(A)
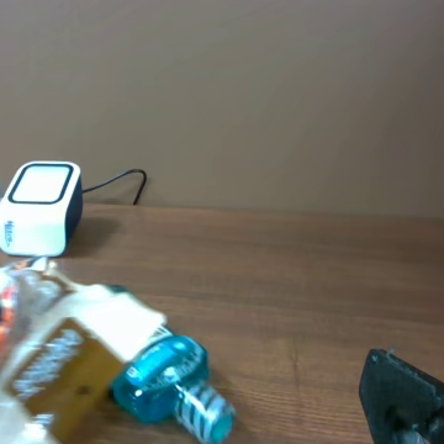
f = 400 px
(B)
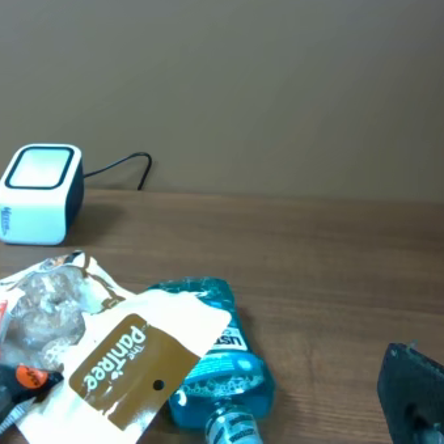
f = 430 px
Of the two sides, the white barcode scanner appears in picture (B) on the left.
